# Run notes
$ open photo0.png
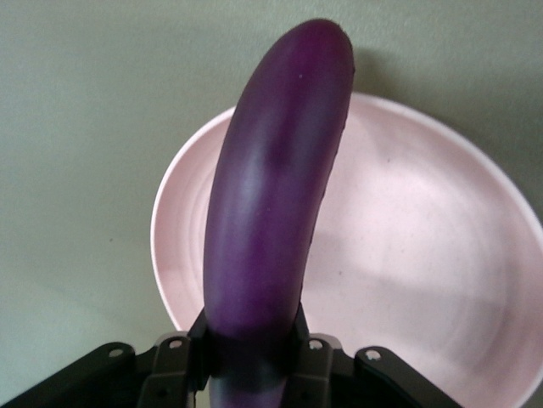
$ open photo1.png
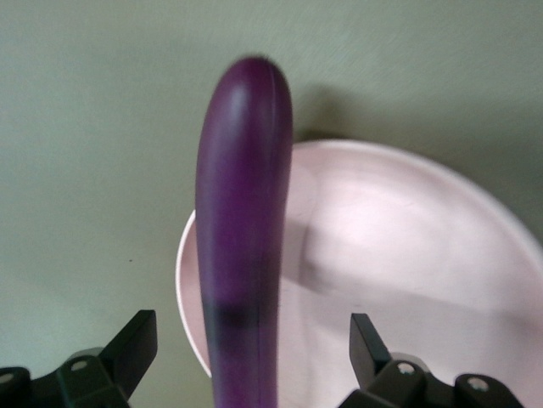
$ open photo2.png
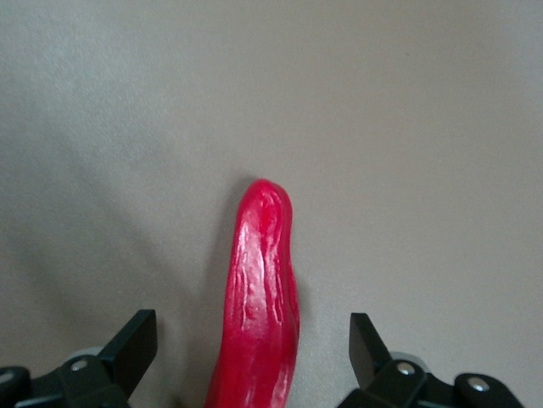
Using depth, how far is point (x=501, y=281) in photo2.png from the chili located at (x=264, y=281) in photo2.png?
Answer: 16.0 centimeters
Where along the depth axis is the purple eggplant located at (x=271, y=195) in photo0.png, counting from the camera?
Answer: 9.5 centimeters
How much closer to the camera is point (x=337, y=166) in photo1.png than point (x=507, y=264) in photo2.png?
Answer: 5.1 centimeters
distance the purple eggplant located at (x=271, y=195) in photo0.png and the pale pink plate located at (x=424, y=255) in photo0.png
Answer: 9.9 centimeters
